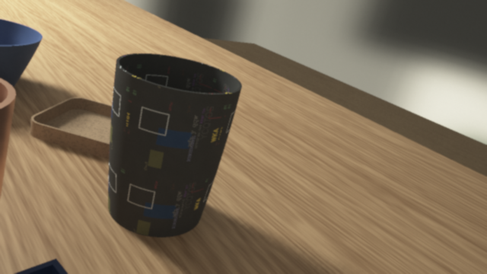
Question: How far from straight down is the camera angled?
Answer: 68 degrees

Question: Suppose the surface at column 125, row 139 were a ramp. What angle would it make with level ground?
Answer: 87 degrees

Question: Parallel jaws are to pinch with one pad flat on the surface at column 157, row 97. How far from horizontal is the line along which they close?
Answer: 1 degree

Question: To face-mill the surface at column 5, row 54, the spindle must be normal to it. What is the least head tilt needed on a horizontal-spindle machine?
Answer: 21 degrees

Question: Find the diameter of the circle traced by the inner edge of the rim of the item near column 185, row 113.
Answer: 7.9 cm

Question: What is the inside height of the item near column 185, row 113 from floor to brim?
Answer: 10.3 cm

